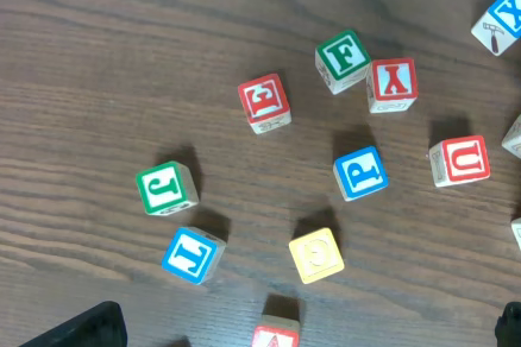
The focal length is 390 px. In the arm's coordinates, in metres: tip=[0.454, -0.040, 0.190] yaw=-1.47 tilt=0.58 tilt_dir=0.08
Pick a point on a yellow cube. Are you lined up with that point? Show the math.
Yellow cube: at (313, 247)
Going straight down, the gripper lands at: (301, 267)
Error right in the picture ≈ 0.007 m
Error up in the picture ≈ 0.013 m
Picture right, in the arm's axes = (cos(yaw), sin(yaw)) = (cos(-1.47), sin(-1.47)) = (0.101, -0.995)
Picture up, in the arm's axes = (-sin(yaw), cos(yaw)) = (0.995, 0.101)
Move = error right × picture right + error up × picture up = 0.007 × (0.101, -0.995) + 0.013 × (0.995, 0.101) = (0.014, -0.006) m
Goal = tip + move = (0.454, -0.040) + (0.014, -0.006) = (0.468, -0.046) m
Distance to move = √(0.014² + (-0.006)²) = 0.015 m
Lined up (within 0.02 m)? 0.015 < 0.02, so yes
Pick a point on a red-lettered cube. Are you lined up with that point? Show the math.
Red-lettered cube: at (261, 92)
Going straight down, the gripper lands at: (301, 267)
Error right in the picture ≈ -0.030 m
Error up in the picture ≈ 0.122 m
Picture right, in the arm's axes = (cos(yaw), sin(yaw)) = (cos(-1.47), sin(-1.47)) = (0.101, -0.995)
Picture up, in the arm's axes = (-sin(yaw), cos(yaw)) = (0.995, 0.101)
Move = error right × picture right + error up × picture up = -0.030 × (0.101, -0.995) + 0.122 × (0.995, 0.101) = (0.118, 0.042) m
Goal = tip + move = (0.454, -0.040) + (0.118, 0.042) = (0.572, 0.002) m
Distance to move = √(0.118² + 0.042²) = 0.125 m
Lined up (within 0.02 m)? 0.125 ≥ 0.02, so no
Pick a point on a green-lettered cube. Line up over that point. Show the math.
Green-lettered cube: at (165, 181)
Going straight down, the gripper lands at: (301, 267)
Error right in the picture ≈ -0.095 m
Error up in the picture ≈ 0.058 m
Picture right, in the arm's axes = (cos(yaw), sin(yaw)) = (cos(-1.47), sin(-1.47)) = (0.101, -0.995)
Picture up, in the arm's axes = (-sin(yaw), cos(yaw)) = (0.995, 0.101)
Move = error right × picture right + error up × picture up = -0.095 × (0.101, -0.995) + 0.058 × (0.995, 0.101) = (0.048, 0.100) m
Goal = tip + move = (0.454, -0.040) + (0.048, 0.100) = (0.502, 0.060) m
Distance to move = √(0.048² + 0.100²) = 0.111 m
Lined up to begin with (within 0.02 m)? 0.111 ≥ 0.02, so no
